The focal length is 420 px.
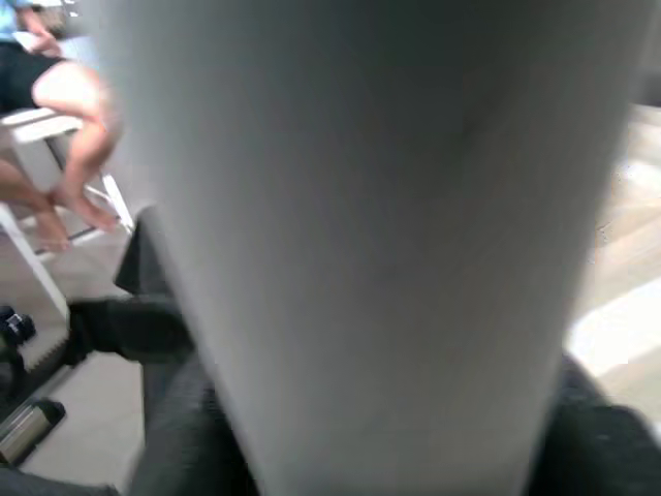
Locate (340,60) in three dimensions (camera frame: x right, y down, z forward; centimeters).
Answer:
(0.1, -1.7, 3.8)

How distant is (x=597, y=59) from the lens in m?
0.039

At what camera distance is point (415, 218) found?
4.4 cm

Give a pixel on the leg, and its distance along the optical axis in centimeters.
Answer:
(372, 238), 4.5 centimeters

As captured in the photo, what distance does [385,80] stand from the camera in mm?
39

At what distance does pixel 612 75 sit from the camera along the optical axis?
0.131 ft

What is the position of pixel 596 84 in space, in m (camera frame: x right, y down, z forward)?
(0.025, -0.015, 0.040)

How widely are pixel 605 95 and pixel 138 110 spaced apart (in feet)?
0.156

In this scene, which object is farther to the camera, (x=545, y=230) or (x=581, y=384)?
(x=581, y=384)

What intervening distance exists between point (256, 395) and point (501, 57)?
0.169ft

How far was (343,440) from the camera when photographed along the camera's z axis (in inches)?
2.36

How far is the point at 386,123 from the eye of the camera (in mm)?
40

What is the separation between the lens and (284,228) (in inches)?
1.82

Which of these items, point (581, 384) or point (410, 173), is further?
point (581, 384)

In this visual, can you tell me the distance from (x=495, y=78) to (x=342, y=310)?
29mm

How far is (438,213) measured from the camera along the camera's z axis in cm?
4.4

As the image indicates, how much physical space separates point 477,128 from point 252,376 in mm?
43
